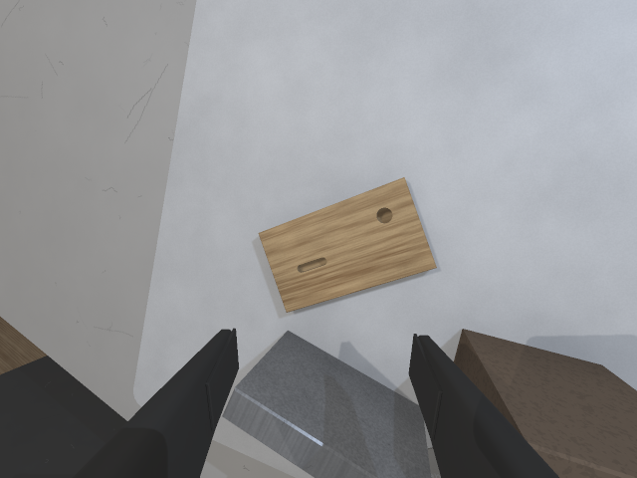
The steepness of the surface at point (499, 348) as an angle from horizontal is 90 degrees.
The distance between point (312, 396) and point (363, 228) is 8.6cm.
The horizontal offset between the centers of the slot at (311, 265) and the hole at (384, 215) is 4.9cm.
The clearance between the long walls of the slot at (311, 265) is 0.5cm.
